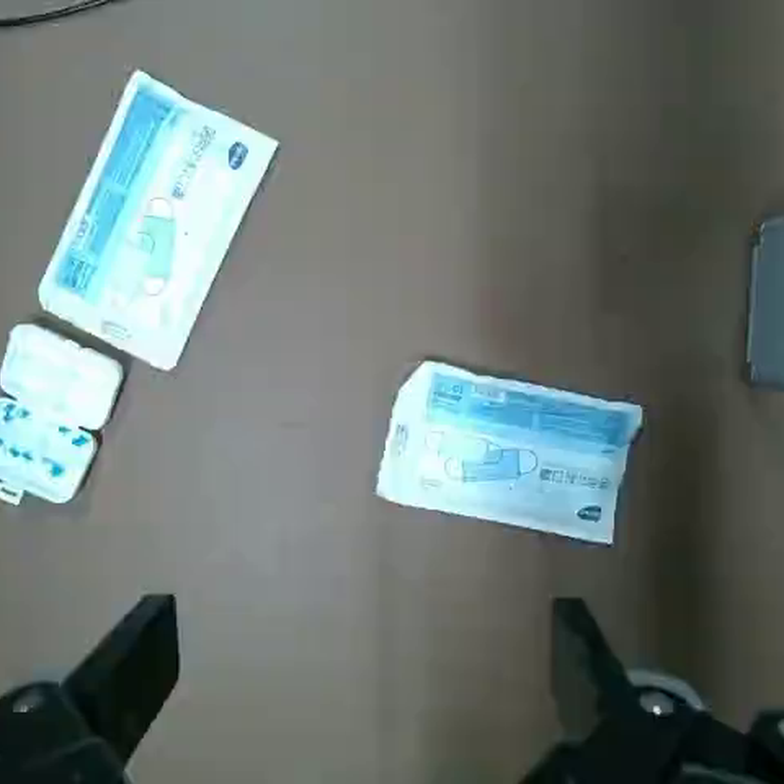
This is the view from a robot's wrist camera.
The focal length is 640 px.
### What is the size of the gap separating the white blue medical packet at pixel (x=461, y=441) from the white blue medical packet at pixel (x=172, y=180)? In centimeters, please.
21

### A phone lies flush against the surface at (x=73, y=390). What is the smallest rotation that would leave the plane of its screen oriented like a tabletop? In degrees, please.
3

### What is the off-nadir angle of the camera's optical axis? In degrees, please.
6

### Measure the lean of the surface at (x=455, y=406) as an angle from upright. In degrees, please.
90

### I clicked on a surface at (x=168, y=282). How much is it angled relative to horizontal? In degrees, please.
3

